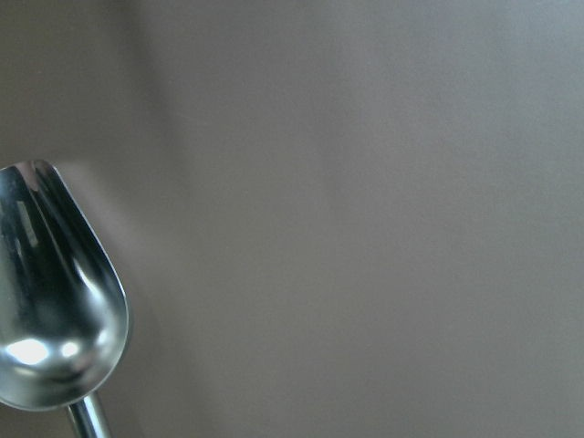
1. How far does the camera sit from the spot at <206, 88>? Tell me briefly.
The camera is 270 mm from the spot at <206, 88>.
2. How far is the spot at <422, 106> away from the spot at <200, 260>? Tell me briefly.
Close to 183 mm.
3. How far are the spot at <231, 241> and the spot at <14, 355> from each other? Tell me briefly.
Close to 143 mm.
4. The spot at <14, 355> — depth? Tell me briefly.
It's roughly 245 mm from the lens.
